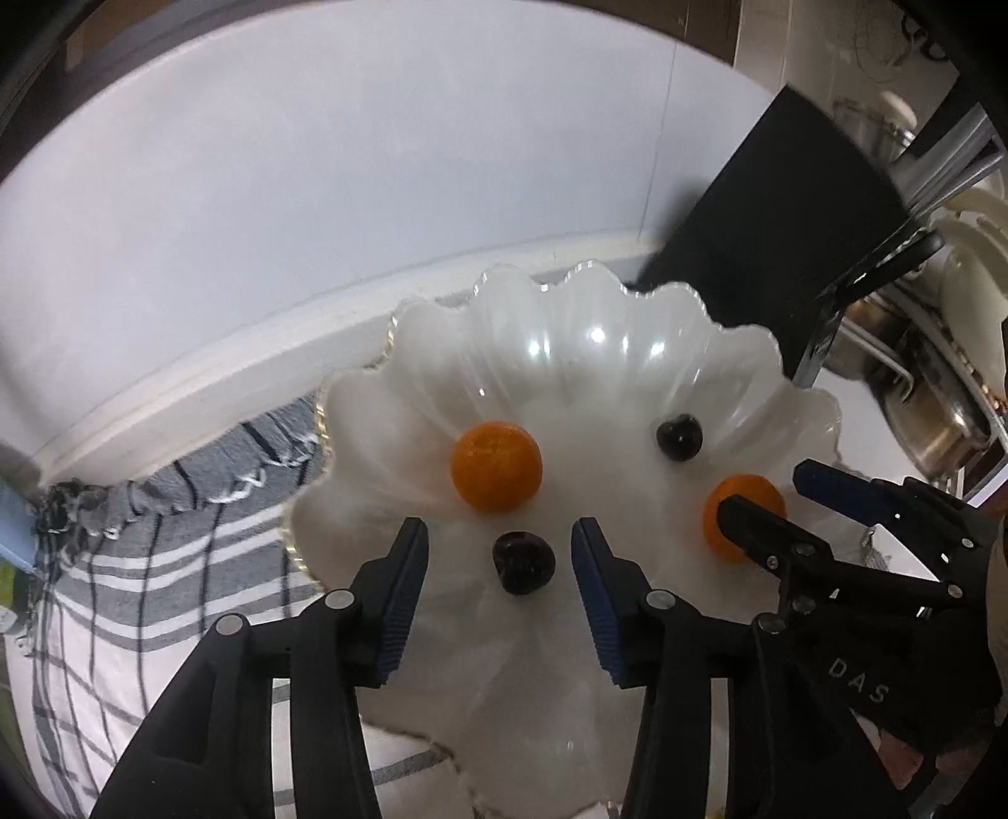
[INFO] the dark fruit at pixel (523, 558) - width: 26 mm.
